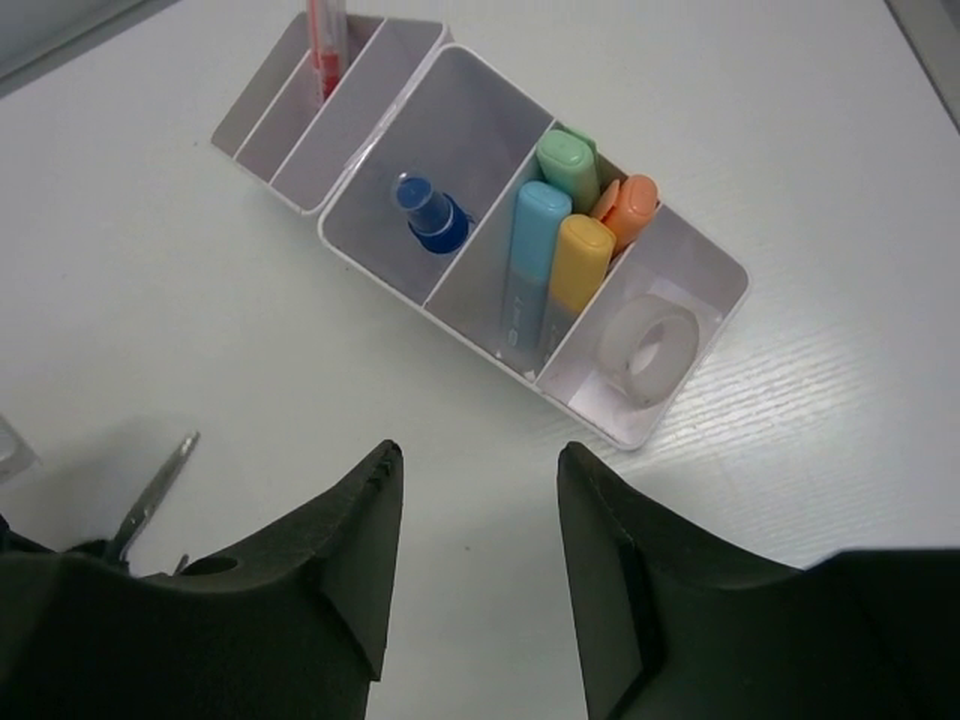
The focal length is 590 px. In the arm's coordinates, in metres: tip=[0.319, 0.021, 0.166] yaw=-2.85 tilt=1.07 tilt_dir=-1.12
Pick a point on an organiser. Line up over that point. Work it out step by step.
Organiser: pixel (417, 105)
Going straight down, the gripper lands at: (576, 472)
Error right in the picture ~ -0.039 m
Error up in the picture ~ 0.139 m
Picture right, in the arm's axes = (cos(yaw), sin(yaw)) = (cos(-2.85), sin(-2.85)) = (-0.958, -0.287)
Picture up, in the arm's axes = (-sin(yaw), cos(yaw)) = (0.287, -0.958)
Move = error right * picture right + error up * picture up = -0.039 * (-0.958, -0.287) + 0.139 * (0.287, -0.958) = (0.077, -0.122) m
New position = tip + move = (0.319, 0.021) + (0.077, -0.122) = (0.396, -0.101) m
Length of the move = sqrt(0.077**2 + (-0.122)**2) = 0.144 m
Lined up before moving (within 0.02 m)? 0.144 >= 0.02, so no
